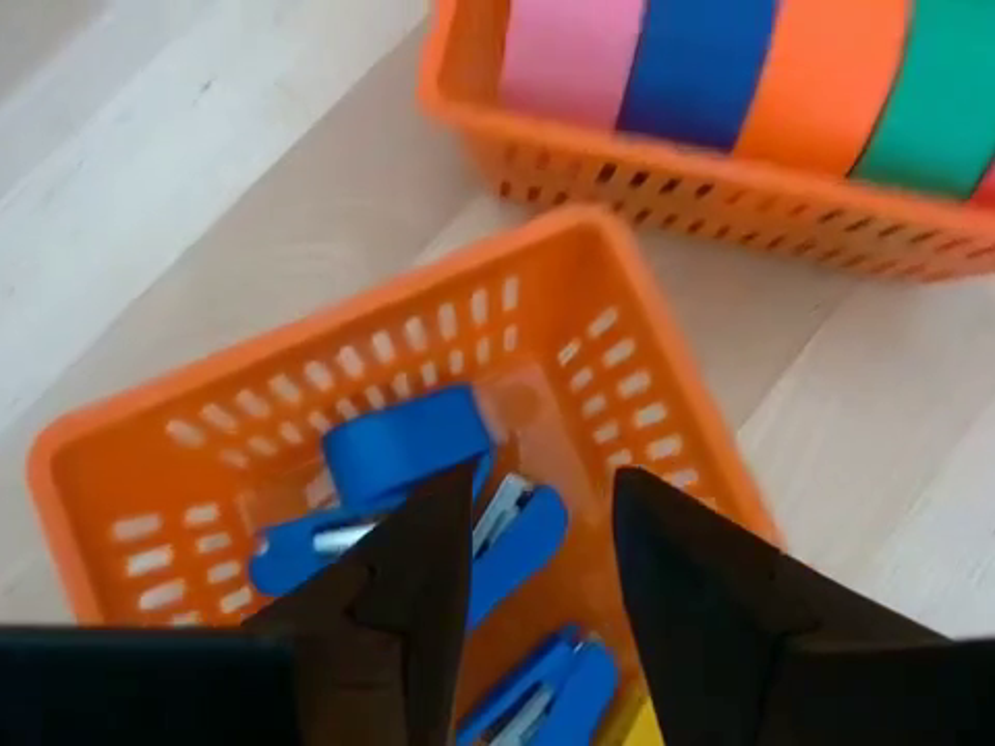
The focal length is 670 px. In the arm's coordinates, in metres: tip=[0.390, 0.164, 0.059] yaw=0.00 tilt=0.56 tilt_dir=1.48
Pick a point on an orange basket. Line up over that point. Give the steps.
Orange basket: at (309, 330)
Going straight down, the gripper lands at: (512, 504)
Offset right in the image ~ -0.040 m
Offset up in the image ~ 0.029 m
Image right, in the arm's axes = (cos(yaw), sin(yaw)) = (cos(0.00), sin(0.00)) = (1.000, 0.000)
Image up, in the arm's axes = (-sin(yaw), cos(yaw)) = (0.000, 1.000)
Move = offset right * image right + offset up * image up = -0.040 * (1.000, 0.000) + 0.029 * (0.000, 1.000) = (-0.040, 0.029) m
Goal = tip + move = (0.390, 0.164) + (-0.040, 0.029) = (0.350, 0.193) m
Distance to move = sqrt((-0.040)**2 + 0.029**2) = 0.049 m
Lined up before the move (within 0.02 m)? 0.049 >= 0.02, so no
